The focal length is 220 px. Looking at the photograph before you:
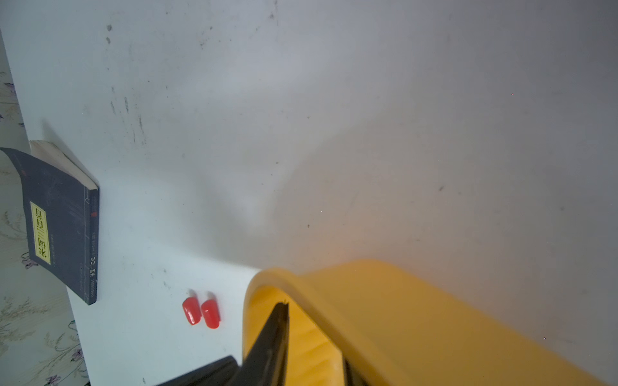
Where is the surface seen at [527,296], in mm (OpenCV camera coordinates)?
(97, 44, 96)

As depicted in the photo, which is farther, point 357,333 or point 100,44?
point 100,44

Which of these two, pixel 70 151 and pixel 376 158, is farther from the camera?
pixel 70 151

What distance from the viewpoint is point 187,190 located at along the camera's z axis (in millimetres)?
176

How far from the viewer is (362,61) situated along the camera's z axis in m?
0.106

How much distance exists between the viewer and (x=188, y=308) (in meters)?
0.196

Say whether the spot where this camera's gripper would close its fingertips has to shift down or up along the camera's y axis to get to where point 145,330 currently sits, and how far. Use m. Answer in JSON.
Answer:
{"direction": "down", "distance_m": 0.100}

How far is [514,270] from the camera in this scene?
3.79 inches

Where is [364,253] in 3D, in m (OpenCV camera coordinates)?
(0.031, 0.032, 0.123)

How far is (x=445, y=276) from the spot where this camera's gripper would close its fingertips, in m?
0.070

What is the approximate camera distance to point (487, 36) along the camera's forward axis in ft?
0.281

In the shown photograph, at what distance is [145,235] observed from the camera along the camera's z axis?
0.216 m

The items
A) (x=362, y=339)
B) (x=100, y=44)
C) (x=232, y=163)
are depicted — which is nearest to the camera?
(x=362, y=339)

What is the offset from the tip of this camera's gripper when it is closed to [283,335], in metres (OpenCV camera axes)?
(-0.011, 0.001, -0.012)

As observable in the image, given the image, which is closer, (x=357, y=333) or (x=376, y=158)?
(x=357, y=333)

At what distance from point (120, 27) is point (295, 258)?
22.2cm

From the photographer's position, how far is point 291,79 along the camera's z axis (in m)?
0.122

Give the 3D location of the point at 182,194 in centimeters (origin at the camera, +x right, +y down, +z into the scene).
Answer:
(-10.5, 0.2, 18.0)

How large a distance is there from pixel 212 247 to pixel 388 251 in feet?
0.449

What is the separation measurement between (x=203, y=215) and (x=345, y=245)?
0.117 m

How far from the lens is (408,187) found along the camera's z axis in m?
0.107

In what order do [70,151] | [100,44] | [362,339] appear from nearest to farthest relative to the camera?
[362,339]
[100,44]
[70,151]

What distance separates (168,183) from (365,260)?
0.558 ft

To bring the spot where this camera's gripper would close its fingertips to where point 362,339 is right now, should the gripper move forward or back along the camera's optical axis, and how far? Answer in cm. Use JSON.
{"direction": "back", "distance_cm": 2.4}

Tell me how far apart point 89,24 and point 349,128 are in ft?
0.834

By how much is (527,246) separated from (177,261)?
244 millimetres

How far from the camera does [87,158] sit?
23.6cm
